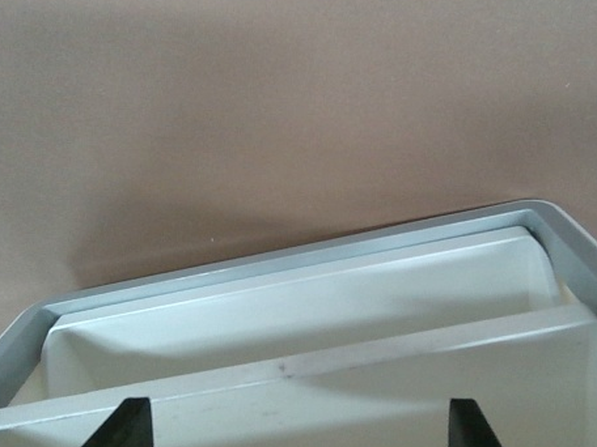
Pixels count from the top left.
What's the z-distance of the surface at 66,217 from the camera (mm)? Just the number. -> 277
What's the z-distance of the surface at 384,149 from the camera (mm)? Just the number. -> 246
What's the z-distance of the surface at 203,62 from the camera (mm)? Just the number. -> 236
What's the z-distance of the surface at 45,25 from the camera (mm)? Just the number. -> 234
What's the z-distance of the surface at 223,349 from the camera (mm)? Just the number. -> 272
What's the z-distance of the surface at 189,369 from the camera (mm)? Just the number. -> 279
